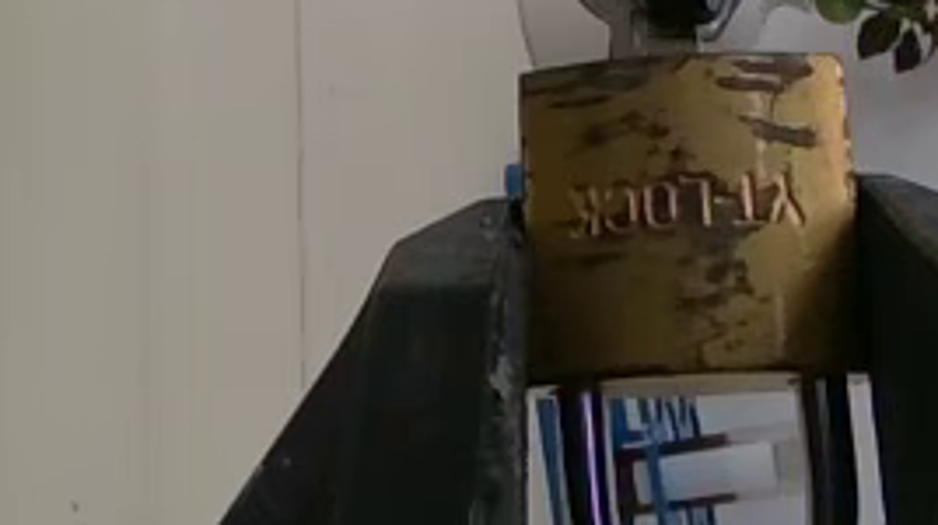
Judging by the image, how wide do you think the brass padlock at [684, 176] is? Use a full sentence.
The width across the brass padlock at [684, 176] works out to 23 millimeters.
